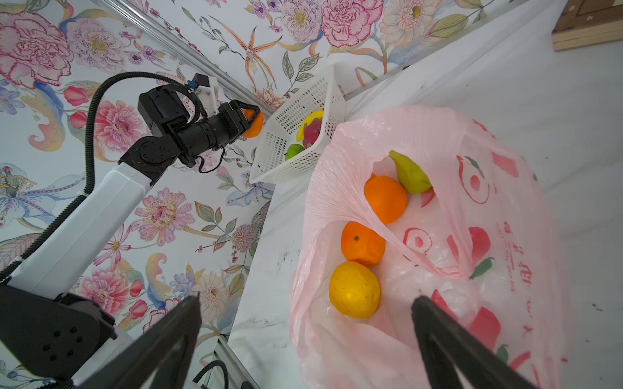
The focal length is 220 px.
Q: Quick check: is the green fruit seen at column 412, row 176 to the right of the end effector? Return a boolean.
A: true
Q: The yellow fruit seen at column 353, row 285: move left or right to align with the gripper?
A: left
Q: To get to the green fruit seen at column 412, row 176, does the yellow fruit seen at column 353, row 285 need to travel up or down in the frame?
A: up
